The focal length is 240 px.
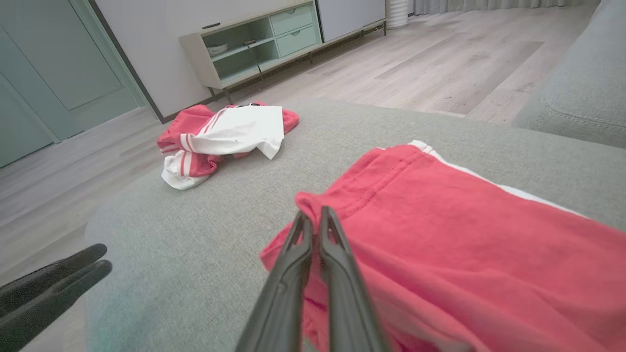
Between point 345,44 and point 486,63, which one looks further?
point 345,44

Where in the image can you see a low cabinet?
(254, 44)

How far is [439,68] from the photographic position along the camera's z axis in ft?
4.876

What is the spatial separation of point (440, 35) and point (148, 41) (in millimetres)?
2345

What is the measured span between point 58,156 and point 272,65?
1976mm

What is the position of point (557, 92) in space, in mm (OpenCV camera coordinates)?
(399, -170, 374)

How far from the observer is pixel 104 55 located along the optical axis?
223.3 centimetres

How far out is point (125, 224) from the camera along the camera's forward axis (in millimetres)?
310

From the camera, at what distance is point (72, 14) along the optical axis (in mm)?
1978

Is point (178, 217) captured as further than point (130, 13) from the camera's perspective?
No

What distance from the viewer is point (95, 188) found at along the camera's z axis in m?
1.289

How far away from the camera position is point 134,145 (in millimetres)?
1652

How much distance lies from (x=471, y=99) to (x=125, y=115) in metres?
3.066

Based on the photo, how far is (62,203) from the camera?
4.107 feet

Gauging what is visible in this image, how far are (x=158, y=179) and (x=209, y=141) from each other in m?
0.136

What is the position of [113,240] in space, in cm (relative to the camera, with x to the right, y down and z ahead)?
(-25.1, 5.6, 29.6)

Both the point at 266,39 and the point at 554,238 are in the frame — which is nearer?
the point at 554,238

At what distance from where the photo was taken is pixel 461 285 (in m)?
0.106
